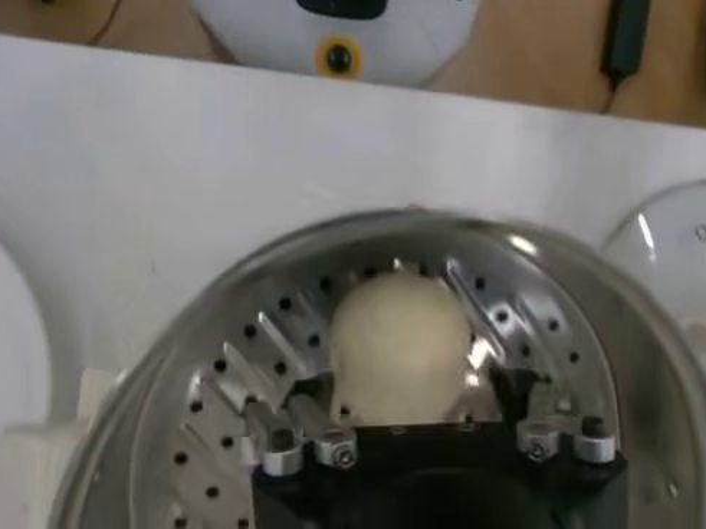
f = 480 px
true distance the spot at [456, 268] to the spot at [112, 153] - 11in
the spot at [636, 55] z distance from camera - 46in
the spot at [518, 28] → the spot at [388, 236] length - 45in
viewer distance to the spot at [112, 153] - 15in
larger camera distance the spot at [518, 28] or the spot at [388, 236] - the spot at [518, 28]
